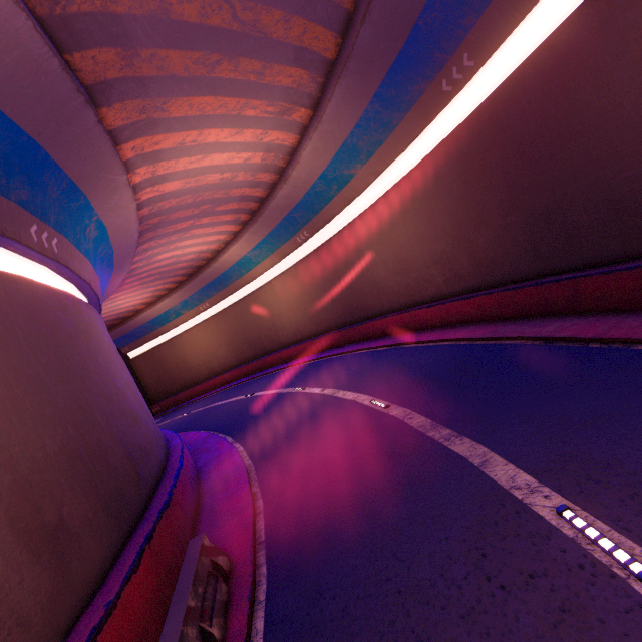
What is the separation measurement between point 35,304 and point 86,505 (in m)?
4.73

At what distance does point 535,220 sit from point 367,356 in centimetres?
1057

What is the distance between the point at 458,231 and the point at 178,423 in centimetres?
2550

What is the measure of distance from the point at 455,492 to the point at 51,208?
12.2 m

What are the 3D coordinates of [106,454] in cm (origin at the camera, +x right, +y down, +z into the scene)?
(-495, 310, 743)

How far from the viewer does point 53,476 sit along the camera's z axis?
5.68 metres

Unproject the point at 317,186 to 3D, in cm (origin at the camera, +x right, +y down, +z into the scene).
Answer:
(-21, -791, 1881)

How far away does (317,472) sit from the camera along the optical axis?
28.6 ft

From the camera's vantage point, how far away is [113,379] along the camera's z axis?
999cm

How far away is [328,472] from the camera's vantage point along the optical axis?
332 inches

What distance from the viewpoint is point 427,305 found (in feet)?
56.1

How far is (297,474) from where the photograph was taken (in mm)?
9109

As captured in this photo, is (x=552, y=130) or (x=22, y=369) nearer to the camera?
(x=22, y=369)

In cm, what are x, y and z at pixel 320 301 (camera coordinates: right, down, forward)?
(-4, -157, 2580)

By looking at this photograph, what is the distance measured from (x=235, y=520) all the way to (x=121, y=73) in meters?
12.0

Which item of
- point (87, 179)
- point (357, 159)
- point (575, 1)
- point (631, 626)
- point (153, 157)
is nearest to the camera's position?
point (631, 626)

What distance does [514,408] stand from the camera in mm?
7375

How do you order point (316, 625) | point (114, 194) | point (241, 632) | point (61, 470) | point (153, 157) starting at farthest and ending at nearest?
point (153, 157), point (114, 194), point (61, 470), point (241, 632), point (316, 625)

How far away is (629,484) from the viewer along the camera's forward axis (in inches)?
177

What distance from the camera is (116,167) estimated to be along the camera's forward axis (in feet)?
34.3

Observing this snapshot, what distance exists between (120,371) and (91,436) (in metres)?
4.78

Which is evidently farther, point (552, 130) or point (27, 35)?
point (552, 130)

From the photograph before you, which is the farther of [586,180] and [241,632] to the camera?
[586,180]
